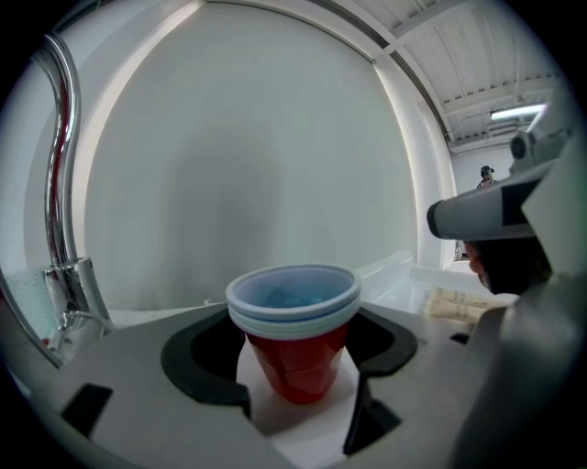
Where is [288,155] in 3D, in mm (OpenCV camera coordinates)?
(-12, -214, 342)

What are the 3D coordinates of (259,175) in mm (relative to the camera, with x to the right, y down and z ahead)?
(-80, -141, 309)

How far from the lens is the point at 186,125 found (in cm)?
22.5

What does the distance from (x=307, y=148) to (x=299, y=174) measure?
0.095 metres

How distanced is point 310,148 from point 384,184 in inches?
16.75

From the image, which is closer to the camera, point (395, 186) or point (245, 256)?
point (245, 256)

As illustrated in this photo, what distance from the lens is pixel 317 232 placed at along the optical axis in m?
0.385

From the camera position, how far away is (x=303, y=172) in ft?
1.188

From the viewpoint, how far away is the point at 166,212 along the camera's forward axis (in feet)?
0.732

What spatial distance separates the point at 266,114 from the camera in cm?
31.1

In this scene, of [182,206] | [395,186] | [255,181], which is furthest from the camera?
[395,186]

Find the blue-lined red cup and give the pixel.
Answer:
(292, 334)

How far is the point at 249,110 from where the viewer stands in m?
0.290

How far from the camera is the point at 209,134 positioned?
0.828 feet

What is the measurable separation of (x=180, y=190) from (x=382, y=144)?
88.2cm

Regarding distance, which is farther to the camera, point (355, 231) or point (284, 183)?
point (355, 231)

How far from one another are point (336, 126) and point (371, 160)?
222mm

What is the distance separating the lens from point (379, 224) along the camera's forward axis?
1.745 ft
